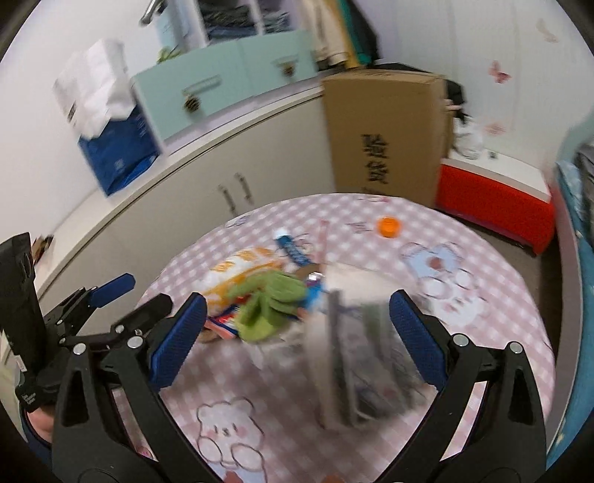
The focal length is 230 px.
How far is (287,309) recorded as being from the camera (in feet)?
0.547

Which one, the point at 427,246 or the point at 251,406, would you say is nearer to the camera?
the point at 251,406

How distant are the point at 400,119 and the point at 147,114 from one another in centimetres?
80.1

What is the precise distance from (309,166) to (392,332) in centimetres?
83.9

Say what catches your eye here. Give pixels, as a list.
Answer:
- blurred clear packet (356, 357)

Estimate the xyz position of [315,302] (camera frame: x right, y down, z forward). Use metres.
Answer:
(0.013, 0.059, 0.178)

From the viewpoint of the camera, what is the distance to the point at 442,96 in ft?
2.170

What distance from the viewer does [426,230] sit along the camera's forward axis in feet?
0.912

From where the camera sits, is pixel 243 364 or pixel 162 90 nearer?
pixel 243 364

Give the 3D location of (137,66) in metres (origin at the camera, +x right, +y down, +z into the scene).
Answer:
(-0.699, -0.704, 0.611)

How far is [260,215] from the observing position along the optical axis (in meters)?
0.378

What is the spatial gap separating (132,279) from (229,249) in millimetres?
163

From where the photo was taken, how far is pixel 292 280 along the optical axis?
17.7 cm

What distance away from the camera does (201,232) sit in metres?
0.664

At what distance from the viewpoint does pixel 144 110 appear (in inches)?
19.13

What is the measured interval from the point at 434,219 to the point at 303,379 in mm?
267

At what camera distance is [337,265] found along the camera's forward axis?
0.185m

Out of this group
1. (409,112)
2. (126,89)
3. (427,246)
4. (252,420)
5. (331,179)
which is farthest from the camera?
(331,179)
